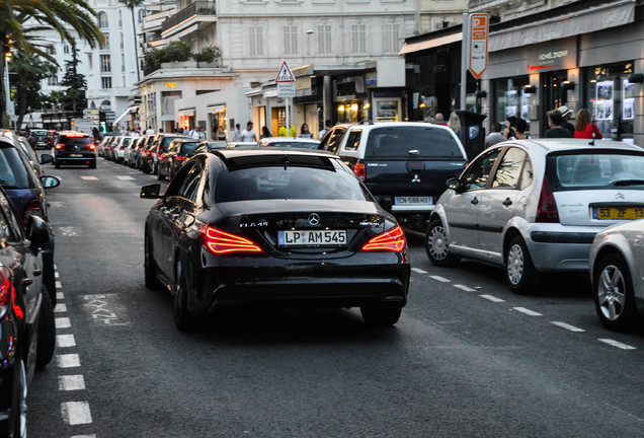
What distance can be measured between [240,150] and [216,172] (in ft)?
2.15

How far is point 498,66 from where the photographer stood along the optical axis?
1265 inches

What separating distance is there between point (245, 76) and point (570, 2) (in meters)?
51.6

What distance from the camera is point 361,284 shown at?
24.4 ft

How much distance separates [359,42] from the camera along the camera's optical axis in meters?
73.5

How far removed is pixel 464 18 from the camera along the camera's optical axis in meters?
18.6

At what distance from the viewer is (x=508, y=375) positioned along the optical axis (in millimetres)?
6582

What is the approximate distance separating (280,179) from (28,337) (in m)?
3.39

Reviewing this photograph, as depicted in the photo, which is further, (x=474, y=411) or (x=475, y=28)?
(x=475, y=28)

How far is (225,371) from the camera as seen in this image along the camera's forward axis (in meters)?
6.69

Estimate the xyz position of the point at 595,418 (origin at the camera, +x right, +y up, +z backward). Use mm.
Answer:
(1496, -1087, -5547)

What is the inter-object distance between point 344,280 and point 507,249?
355 cm

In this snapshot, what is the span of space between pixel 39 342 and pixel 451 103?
31.5 meters

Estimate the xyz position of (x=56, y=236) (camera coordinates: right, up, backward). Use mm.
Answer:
(-4274, -285, -16328)

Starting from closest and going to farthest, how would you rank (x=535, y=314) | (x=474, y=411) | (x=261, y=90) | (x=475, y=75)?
(x=474, y=411)
(x=535, y=314)
(x=475, y=75)
(x=261, y=90)

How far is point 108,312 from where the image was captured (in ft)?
29.7

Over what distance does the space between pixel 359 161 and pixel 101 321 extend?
668 cm

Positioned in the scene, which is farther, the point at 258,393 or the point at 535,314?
the point at 535,314

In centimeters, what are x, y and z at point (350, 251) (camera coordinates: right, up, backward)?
(21, -24, -746)

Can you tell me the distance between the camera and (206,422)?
17.9 ft

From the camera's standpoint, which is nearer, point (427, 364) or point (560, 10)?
point (427, 364)

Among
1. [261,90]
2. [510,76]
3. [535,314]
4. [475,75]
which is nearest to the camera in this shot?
[535,314]

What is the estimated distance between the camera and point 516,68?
3056cm
